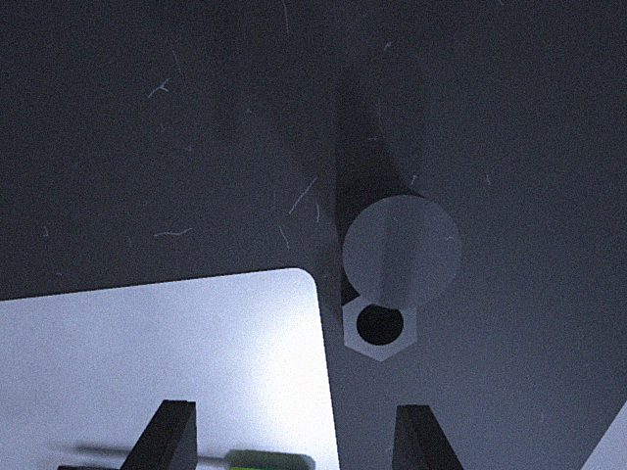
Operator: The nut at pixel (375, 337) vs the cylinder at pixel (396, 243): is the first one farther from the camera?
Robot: yes
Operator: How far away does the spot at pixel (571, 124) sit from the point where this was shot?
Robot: 17.8 centimeters
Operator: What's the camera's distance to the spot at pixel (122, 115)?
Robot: 17.9 centimeters
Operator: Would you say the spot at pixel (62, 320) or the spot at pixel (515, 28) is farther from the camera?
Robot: the spot at pixel (62, 320)
